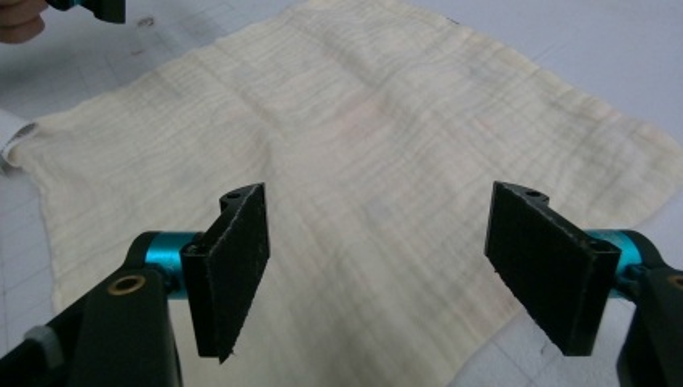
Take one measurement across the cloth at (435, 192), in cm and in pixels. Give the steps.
Physical span ≈ 33.5 cm
Opposite edges: (42, 192), (672, 192)
Span in pixels = 672 − 42 = 630 px
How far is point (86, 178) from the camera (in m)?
0.214
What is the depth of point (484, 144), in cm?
18.6
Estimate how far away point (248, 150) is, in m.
0.208
